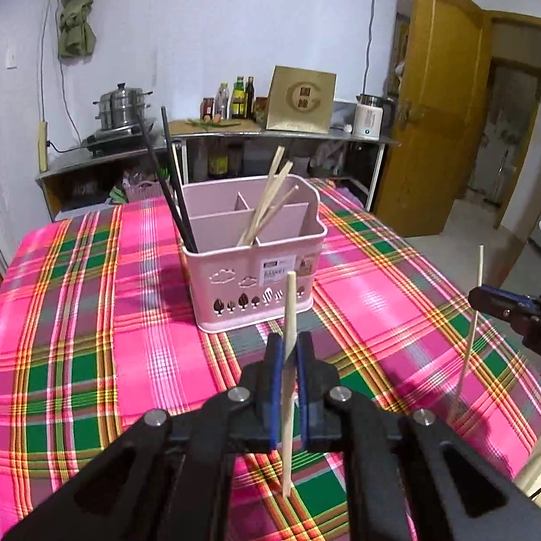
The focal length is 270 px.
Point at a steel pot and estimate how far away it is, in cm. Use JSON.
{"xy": [120, 105], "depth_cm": 89.4}
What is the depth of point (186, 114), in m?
1.29
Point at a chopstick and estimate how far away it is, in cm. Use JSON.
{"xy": [174, 169], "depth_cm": 22.3}
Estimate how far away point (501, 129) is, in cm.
246.7
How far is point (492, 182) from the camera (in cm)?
296.5
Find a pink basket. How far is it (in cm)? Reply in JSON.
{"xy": [238, 284], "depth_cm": 27.2}
